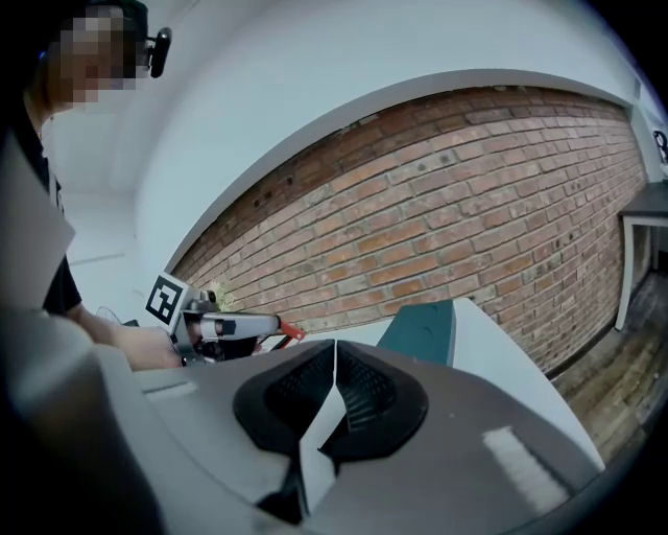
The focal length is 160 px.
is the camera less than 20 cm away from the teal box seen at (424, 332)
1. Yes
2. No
2.
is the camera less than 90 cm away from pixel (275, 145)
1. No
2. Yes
2.
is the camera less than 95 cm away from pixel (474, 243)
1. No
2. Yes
2.
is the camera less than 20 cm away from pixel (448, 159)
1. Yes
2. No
2.
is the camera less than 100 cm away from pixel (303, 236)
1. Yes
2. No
1.
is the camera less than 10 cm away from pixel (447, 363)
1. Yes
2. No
2.
